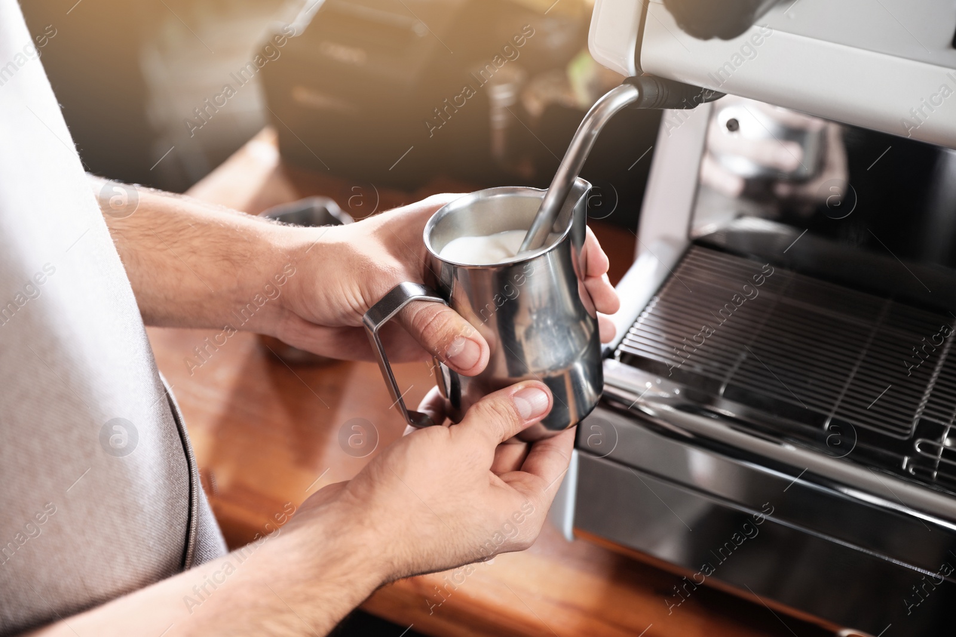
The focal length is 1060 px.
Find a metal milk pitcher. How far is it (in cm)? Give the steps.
Position in the image: (511, 307)
Endpoints: (482, 191), (541, 437)
Size in pixels = √((541 − 482)² + (437 − 191)²) = 253 px
True size ≈ 11.7 cm
Distance from the camera = focal length × true size ÷ size in pixels = 1060 × 11.7 ÷ 253 = 49.0 cm
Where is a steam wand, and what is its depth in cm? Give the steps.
Position in the image: (593, 129)
Endpoints: (518, 251), (667, 79)
Size in pixels = √((667 − 518)² + (251 − 79)²) = 228 px
True size ≈ 10.2 cm
Distance from the camera = focal length × true size ÷ size in pixels = 1060 × 10.2 ÷ 228 = 47.4 cm
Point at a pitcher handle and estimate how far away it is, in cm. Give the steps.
Position in the image: (382, 357)
Endpoints: (395, 286), (412, 426)
Size in pixels = √((412 − 395)² + (426 − 286)²) = 141 px
True size ≈ 6.4 cm
Distance from the camera = focal length × true size ÷ size in pixels = 1060 × 6.4 ÷ 141 = 48.1 cm
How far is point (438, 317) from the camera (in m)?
0.488
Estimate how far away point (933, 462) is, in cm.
48.9
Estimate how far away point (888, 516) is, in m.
0.486
